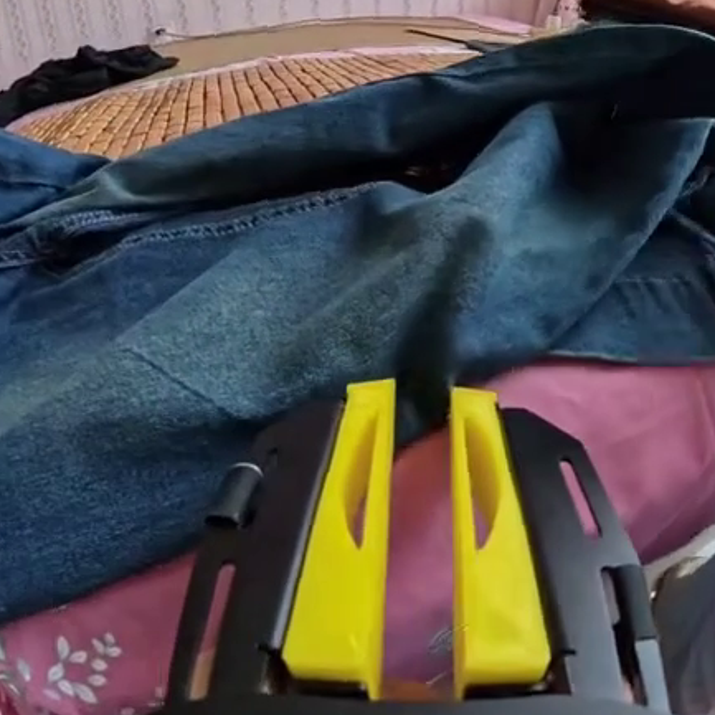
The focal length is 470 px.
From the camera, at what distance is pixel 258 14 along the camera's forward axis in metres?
2.048

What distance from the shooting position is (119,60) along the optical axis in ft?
3.717

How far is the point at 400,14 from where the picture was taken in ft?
7.310

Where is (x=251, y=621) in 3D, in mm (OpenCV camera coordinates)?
(-18, 41, 66)

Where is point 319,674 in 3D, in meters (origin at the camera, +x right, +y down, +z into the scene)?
(-0.007, 0.047, 0.060)

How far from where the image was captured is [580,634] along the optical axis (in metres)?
0.058

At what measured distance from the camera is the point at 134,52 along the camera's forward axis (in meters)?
1.162

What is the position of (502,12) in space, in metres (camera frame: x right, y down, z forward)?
(0.802, -2.132, 2.310)

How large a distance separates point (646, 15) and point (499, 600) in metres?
0.982

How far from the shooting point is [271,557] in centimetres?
7.6

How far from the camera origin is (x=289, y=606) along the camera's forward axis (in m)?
0.069

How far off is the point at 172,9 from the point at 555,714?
275.4 centimetres

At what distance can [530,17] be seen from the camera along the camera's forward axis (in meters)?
2.341

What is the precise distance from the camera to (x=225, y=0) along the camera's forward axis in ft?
6.396
